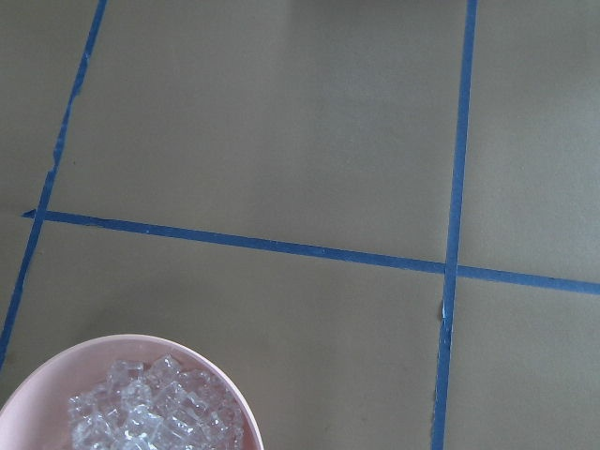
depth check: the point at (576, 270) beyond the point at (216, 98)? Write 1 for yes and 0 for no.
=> 0
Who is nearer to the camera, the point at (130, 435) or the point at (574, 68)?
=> point at (130, 435)
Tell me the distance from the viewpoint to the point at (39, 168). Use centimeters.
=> 44.4
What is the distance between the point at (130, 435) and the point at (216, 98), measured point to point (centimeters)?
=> 31.7
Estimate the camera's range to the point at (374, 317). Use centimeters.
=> 39.0
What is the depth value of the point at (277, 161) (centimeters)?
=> 42.9
